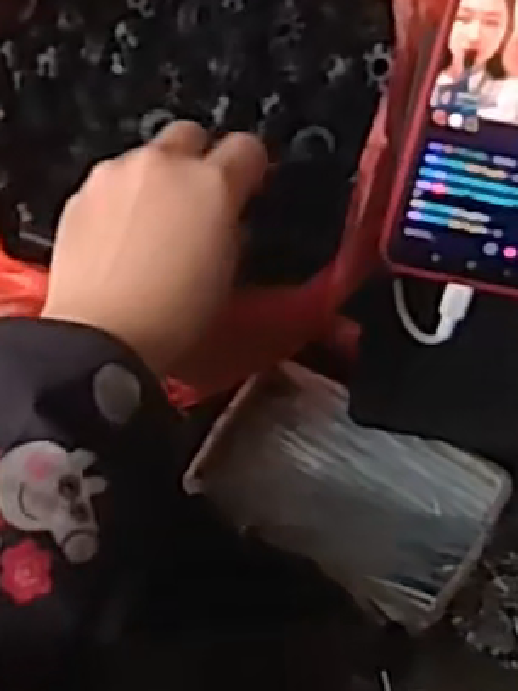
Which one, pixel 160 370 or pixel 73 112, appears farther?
pixel 73 112

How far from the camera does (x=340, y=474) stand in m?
0.526

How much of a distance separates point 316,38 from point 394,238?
0.105 metres

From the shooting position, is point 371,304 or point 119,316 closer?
point 119,316

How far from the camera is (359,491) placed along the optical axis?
52.3 cm

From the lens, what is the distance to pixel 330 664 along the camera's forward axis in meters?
0.500

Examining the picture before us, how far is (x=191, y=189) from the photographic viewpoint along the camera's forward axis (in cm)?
43.6

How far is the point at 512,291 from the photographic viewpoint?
0.496m

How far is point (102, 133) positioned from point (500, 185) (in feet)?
0.586

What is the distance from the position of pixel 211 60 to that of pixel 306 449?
178mm

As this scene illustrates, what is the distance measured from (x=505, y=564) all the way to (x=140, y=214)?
229 millimetres

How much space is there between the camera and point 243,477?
0.515 meters

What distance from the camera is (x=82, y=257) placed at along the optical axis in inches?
17.34

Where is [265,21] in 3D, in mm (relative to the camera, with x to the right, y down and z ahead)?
(2, -141, 534)

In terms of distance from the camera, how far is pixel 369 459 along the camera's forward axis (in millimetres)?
532

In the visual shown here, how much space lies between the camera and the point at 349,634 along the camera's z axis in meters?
0.502

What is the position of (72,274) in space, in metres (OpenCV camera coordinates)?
(-0.070, -0.026, 0.440)

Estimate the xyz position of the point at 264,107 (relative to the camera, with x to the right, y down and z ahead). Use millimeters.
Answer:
(2, -103, 525)

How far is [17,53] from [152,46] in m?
0.060

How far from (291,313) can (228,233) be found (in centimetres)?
6.0

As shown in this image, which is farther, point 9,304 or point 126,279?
point 9,304
